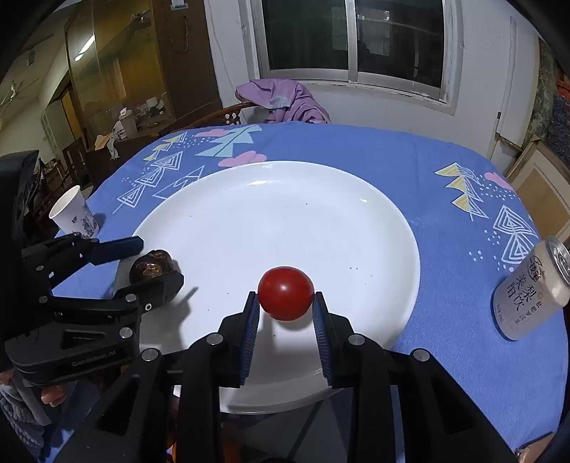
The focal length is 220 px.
From where the camera stands, is the surface at (256, 259) or the red tomato near (286, 293) closer?
The red tomato near (286, 293).
Who is nearer to the camera, the surface at (316, 369) or the surface at (355, 155)?
The surface at (316, 369).
Which lies at the greater depth: the surface at (376, 161) or the surface at (115, 124)?
The surface at (115, 124).
Find the depth of the surface at (363, 101).
94 cm.
Give me the depth of the surface at (211, 191).
25 cm.
